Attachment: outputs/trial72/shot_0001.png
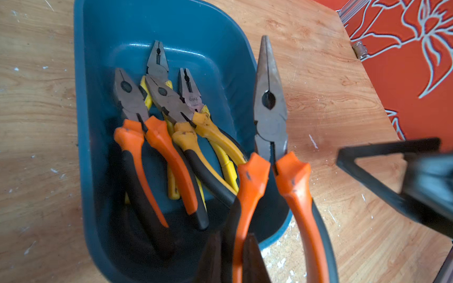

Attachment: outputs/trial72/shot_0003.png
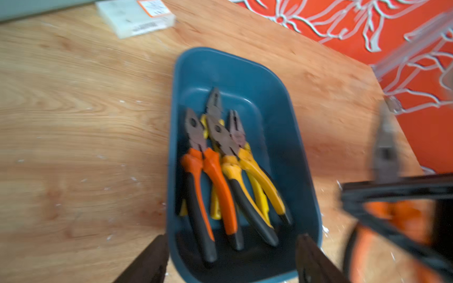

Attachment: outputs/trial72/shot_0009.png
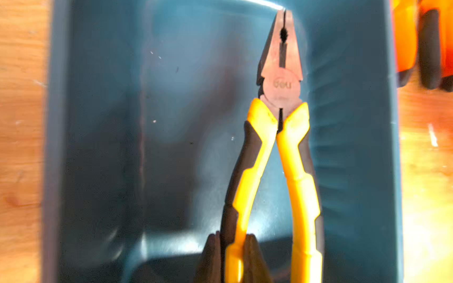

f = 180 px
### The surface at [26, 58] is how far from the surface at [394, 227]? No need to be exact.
~25 cm

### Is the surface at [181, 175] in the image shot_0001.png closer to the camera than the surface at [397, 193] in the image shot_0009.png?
no

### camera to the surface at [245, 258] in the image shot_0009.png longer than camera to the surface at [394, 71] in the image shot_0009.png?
no

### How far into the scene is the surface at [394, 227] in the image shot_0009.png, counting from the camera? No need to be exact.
~11 cm

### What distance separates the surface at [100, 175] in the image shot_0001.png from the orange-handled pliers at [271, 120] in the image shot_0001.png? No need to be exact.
~12 cm

